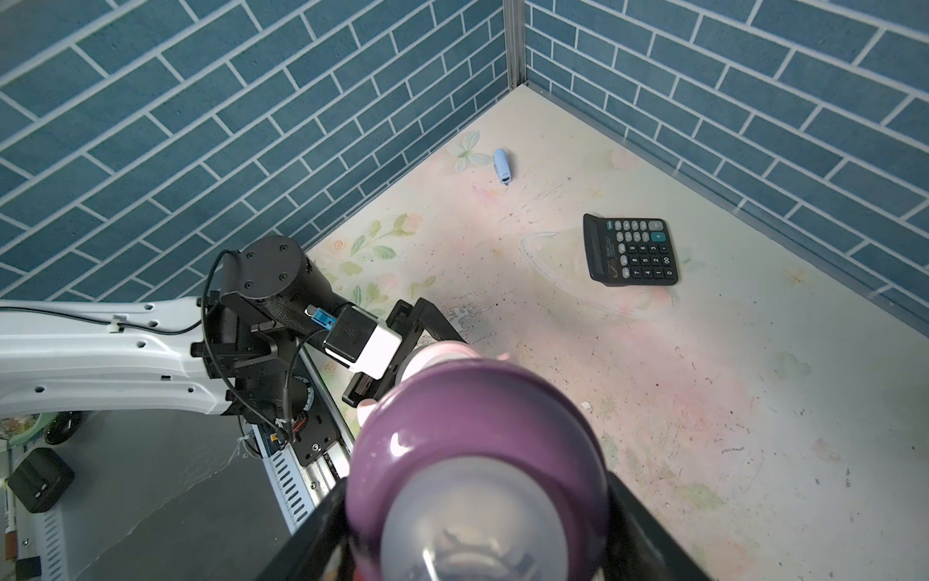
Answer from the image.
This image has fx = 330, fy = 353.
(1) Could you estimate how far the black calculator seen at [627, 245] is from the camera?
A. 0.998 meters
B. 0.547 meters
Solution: B
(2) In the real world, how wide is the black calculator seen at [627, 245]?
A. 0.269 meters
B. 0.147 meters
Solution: B
